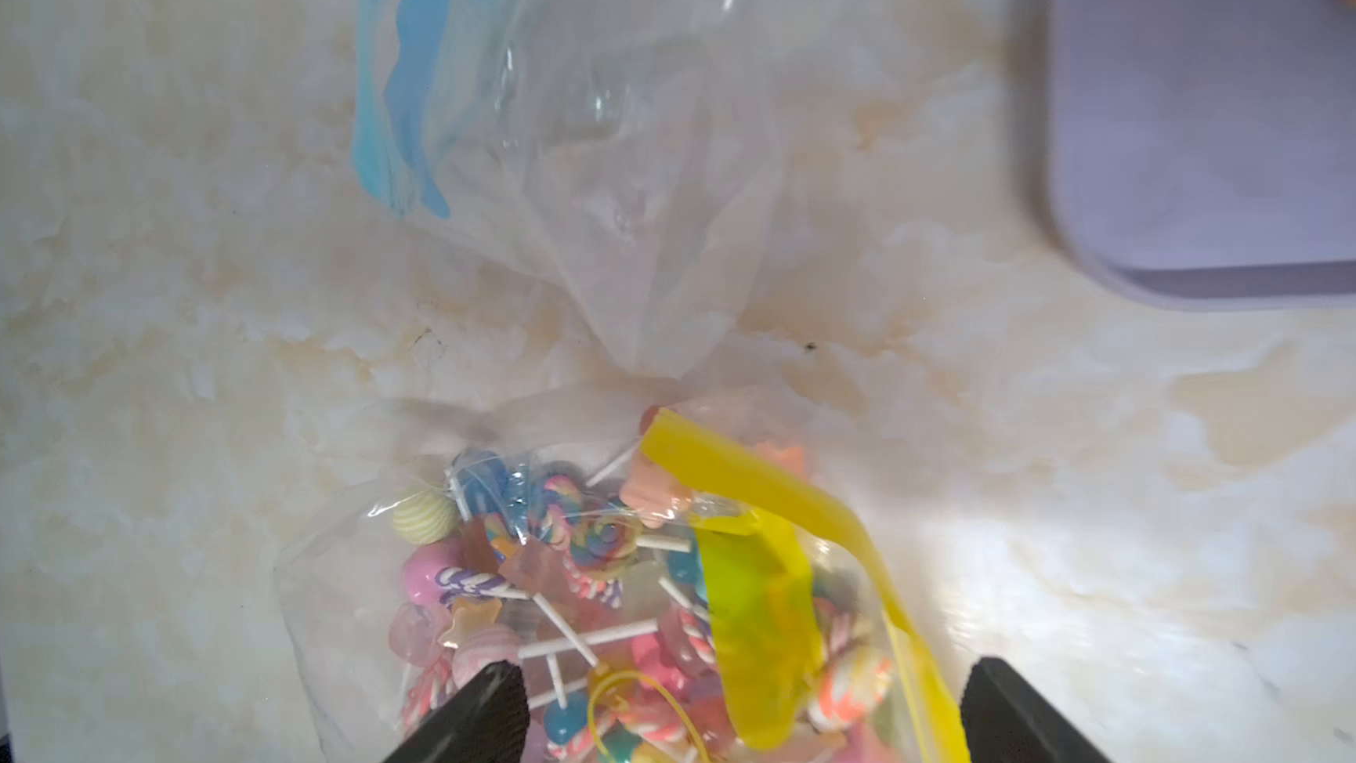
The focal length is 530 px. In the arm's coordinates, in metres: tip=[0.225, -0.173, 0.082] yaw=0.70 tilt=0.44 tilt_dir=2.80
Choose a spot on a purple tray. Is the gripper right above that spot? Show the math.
Purple tray: at (1239, 213)
Going straight down, the gripper lands at: (777, 581)
Gap right in the image ≈ 0.111 m
Gap up in the image ≈ 0.090 m
Image right, in the arm's axes = (cos(yaw), sin(yaw)) = (cos(0.70), sin(0.70)) = (0.765, 0.644)
Image up, in the arm's axes = (-sin(yaw), cos(yaw)) = (-0.644, 0.765)
Move = gap right · image right + gap up · image up = 0.111 · (0.765, 0.644) + 0.090 · (-0.644, 0.765) = (0.027, 0.140) m
Target = tip + move = (0.225, -0.173) + (0.027, 0.140) = (0.252, -0.033) m
Distance to move = √(0.027² + 0.140²) = 0.143 m
Lined up (within 0.02 m)? 0.143 ≥ 0.02, so no
